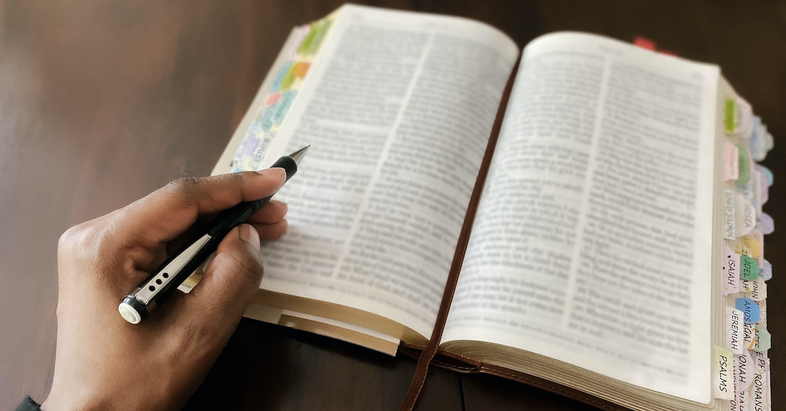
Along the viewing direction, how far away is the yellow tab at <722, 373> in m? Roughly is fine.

0.28 metres.

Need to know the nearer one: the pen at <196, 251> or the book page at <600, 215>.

The pen.

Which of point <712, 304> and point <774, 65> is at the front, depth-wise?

Point <712, 304>.

